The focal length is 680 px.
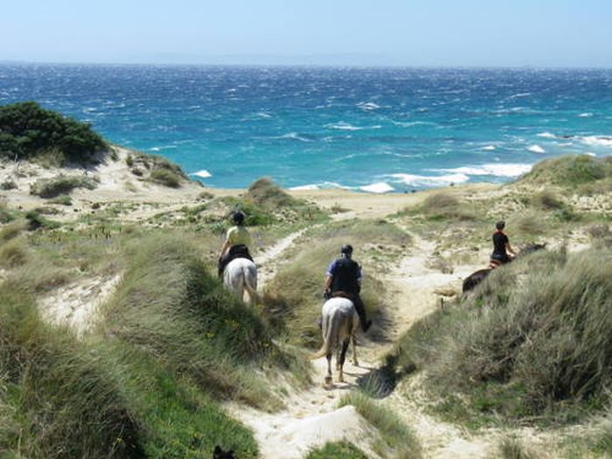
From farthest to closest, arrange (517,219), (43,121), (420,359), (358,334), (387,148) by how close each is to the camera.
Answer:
(387,148)
(43,121)
(517,219)
(358,334)
(420,359)

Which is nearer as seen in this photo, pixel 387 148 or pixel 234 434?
pixel 234 434

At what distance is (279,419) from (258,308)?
3346 mm

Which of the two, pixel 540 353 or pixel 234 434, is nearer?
pixel 234 434

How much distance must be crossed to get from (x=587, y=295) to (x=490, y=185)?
3056cm

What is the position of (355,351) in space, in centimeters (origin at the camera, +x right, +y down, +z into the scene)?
(85, 208, 1160)

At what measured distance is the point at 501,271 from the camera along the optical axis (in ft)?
39.2

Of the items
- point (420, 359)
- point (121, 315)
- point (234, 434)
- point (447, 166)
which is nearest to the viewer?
point (234, 434)

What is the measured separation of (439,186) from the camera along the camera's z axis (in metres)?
45.5

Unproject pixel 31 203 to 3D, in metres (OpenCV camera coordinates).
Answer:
(-12.47, -1.19, 30.78)

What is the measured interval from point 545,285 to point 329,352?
11.1 ft

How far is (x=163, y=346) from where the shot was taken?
855 centimetres

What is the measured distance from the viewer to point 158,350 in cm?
851

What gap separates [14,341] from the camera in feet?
19.2

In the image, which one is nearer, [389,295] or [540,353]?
[540,353]

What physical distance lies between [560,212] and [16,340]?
875 inches

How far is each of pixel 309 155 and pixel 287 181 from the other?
35.1 ft

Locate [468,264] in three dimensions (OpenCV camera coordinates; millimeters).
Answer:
(4254, 917, 17750)

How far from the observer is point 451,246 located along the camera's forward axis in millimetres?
20219

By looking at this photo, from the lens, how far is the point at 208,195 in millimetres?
34656

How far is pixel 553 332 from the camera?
9117 millimetres

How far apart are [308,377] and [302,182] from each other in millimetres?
38177

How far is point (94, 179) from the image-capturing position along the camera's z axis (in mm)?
36094
